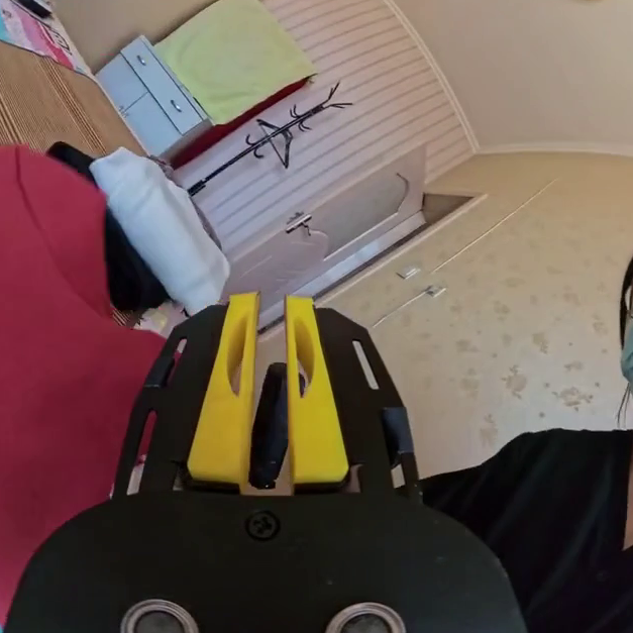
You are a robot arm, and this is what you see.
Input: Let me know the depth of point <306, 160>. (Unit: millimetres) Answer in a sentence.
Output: From the viewpoint of this photo, point <306, 160> is 2378 millimetres away.
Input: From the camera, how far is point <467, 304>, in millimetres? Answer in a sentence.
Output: Point <467, 304> is at a depth of 1211 millimetres.
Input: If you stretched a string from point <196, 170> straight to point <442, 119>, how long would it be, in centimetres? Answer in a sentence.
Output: A string stretched from point <196, 170> to point <442, 119> would measure 261.3 centimetres.
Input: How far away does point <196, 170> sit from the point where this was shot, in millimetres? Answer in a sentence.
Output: Along the camera's viewing axis, point <196, 170> is 2167 millimetres out.
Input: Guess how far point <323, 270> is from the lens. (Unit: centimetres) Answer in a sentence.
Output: From the viewpoint of this photo, point <323, 270> is 286.6 centimetres away.
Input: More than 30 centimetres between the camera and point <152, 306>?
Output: Yes
